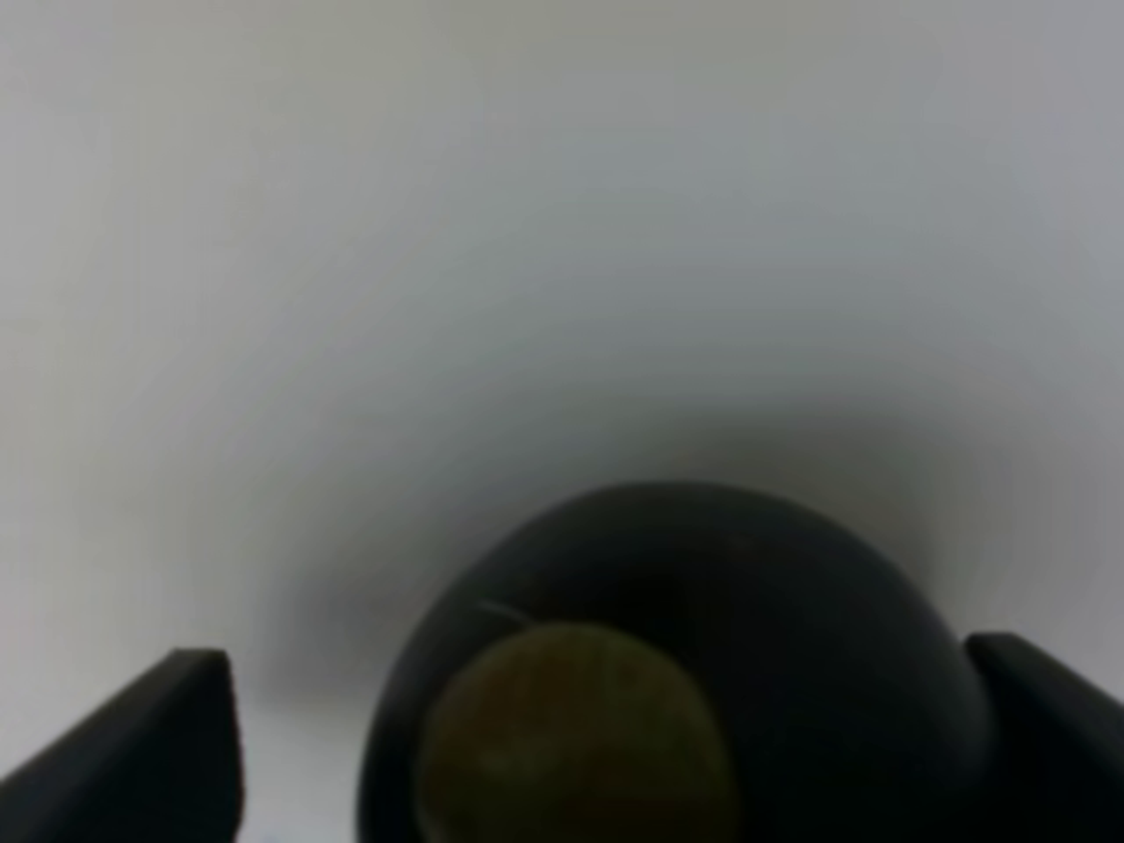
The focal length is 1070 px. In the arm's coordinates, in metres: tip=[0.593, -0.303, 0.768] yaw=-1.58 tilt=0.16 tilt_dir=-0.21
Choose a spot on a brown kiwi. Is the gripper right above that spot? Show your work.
Brown kiwi: at (615, 754)
Spot straight below the gripper: (588, 691)
Offset right in the image ≈ 0.001 m
Offset up in the image ≈ 0.006 m (measured in the arm's xy plane; from this camera angle, the point appears below the landing spot)
Image right, in the arm's axes = (cos(yaw), sin(yaw)) = (cos(-1.58), sin(-1.58)) = (-0.009, -1.000)
Image up, in the arm's axes = (-sin(yaw), cos(yaw)) = (1.000, -0.009)
Move = offset right * image right + offset up * image up = 0.001 * (-0.009, -1.000) + 0.006 * (1.000, -0.009) = (0.006, -0.001) m
Target = tip + move = (0.593, -0.303) + (0.006, -0.001) = (0.599, -0.304) m
Distance to move = sqrt(0.006^2 + (-0.001)^2) = 0.006 m
Lined up (within 0.02 m)? 0.006 < 0.02, so yes
